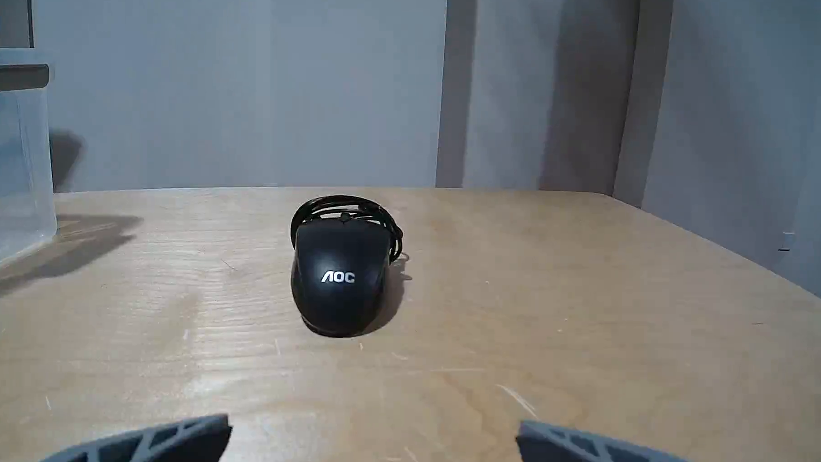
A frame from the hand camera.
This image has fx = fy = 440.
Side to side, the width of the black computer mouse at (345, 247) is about 53 mm.
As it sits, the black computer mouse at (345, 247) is 46 mm tall.
